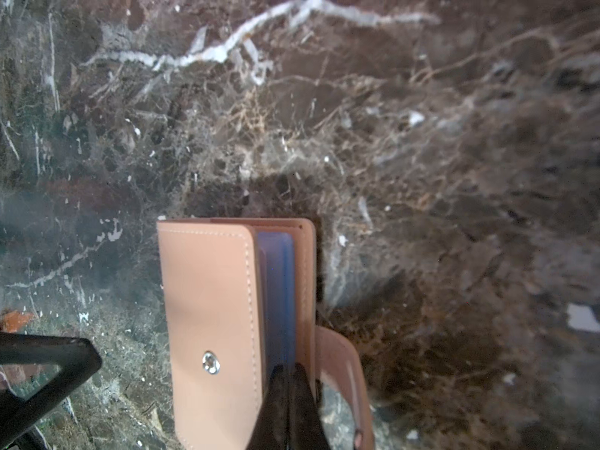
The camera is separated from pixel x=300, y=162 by 4.1 in.
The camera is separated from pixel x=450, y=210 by 3.2 in.
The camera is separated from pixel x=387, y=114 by 3.5 in.
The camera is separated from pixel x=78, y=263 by 8.1 in.
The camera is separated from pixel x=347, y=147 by 3.7 in.
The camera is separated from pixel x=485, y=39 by 3.0 in.
